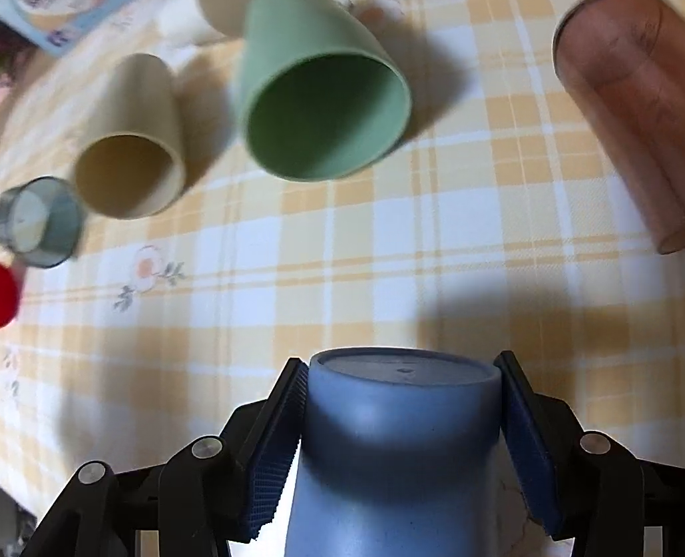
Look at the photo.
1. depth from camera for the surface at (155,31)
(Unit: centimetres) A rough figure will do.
33 cm
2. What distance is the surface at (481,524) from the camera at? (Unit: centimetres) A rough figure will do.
8 cm
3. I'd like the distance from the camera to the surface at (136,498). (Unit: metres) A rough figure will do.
0.07 m
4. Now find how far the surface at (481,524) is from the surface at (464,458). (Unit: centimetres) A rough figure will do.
2 cm
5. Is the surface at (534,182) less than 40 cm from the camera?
Yes
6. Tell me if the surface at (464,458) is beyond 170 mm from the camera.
No
